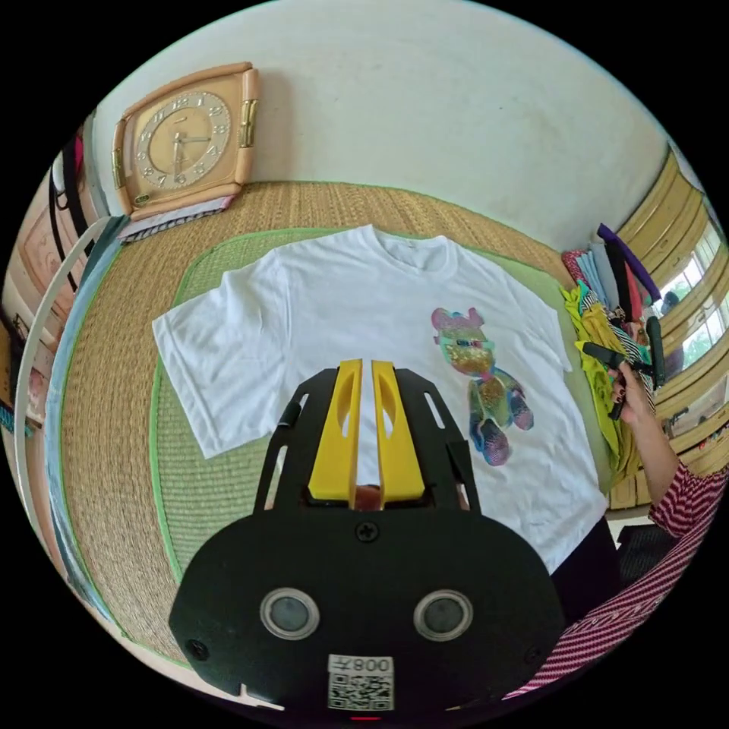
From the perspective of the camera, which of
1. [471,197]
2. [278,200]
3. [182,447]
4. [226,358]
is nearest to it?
[182,447]

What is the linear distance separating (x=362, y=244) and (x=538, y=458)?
0.513m

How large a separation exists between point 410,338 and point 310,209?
389 millimetres

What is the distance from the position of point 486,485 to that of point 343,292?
356 mm

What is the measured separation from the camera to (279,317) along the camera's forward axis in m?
0.279

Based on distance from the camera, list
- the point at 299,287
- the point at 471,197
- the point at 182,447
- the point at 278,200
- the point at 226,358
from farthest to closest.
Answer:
1. the point at 471,197
2. the point at 278,200
3. the point at 299,287
4. the point at 226,358
5. the point at 182,447

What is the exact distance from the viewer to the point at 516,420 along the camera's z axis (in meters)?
0.298

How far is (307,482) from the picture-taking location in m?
0.062

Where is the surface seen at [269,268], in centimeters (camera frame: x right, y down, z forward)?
(-16.4, -17.2, 30.8)

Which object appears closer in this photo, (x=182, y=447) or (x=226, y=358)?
(x=182, y=447)

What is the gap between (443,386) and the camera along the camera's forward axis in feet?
0.951

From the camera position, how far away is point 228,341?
0.248 m

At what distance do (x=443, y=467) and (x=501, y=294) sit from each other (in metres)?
0.523

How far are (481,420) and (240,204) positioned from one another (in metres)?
0.684

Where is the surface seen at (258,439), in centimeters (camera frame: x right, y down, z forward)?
(-12.3, 7.6, 21.5)

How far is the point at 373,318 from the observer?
31.5 centimetres

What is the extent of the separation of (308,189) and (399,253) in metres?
0.344

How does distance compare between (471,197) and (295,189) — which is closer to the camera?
(295,189)

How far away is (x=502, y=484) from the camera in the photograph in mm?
246

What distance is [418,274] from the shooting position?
0.378 m

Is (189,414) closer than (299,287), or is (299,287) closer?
(189,414)

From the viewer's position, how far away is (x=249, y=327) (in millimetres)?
263

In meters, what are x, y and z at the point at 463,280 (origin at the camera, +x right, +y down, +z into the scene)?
(0.209, -0.198, 0.412)
